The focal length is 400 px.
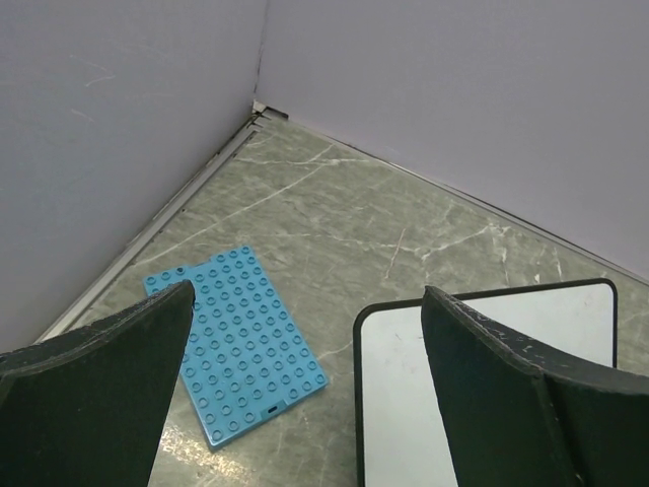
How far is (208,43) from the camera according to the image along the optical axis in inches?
19.05

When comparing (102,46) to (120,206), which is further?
(120,206)

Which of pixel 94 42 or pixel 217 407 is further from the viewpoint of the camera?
pixel 217 407

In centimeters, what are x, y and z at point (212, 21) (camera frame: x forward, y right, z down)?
(47.3, -13.3, -27.0)

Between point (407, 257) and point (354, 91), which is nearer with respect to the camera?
point (407, 257)

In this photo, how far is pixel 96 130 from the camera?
0.366 metres

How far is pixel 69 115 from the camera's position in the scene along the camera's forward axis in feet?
1.078

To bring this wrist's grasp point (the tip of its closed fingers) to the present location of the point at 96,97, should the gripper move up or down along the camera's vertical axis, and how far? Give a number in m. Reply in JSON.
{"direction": "up", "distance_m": 0.149}

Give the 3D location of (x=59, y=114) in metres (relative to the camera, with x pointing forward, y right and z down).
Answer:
(0.319, -0.215, -0.107)

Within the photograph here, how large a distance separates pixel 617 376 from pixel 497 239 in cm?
61.9

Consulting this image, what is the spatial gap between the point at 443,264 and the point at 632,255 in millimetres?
371

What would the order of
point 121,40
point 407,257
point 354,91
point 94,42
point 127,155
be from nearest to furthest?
point 94,42 < point 121,40 < point 127,155 < point 407,257 < point 354,91

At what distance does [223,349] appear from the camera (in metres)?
0.402

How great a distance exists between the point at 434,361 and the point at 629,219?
686mm

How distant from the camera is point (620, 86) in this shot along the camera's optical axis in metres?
0.513

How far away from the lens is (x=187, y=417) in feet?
1.226

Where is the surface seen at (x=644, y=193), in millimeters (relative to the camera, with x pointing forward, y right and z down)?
(597, 489, -80)

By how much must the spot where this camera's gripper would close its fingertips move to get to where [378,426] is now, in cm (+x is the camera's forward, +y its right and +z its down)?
(17.4, 5.1, 13.0)

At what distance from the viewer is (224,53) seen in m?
0.533

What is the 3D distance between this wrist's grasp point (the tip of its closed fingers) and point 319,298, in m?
0.345

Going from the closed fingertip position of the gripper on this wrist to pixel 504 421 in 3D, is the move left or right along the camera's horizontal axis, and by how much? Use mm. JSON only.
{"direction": "right", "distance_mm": 43}

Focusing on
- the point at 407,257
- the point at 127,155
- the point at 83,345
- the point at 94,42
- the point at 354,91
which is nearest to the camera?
the point at 83,345

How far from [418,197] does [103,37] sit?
483mm

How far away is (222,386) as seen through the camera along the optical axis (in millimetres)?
380

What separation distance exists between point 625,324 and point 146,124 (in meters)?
0.721

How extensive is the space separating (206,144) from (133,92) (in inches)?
8.00

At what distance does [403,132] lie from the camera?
0.667m
